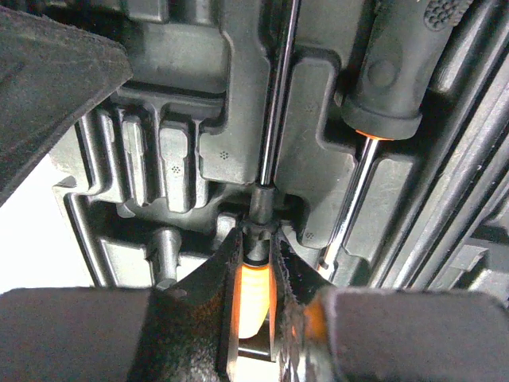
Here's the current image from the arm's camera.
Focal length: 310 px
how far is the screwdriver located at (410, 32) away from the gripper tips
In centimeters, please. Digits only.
10.2
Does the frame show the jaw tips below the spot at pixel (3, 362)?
no
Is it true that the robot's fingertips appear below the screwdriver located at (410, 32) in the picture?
yes
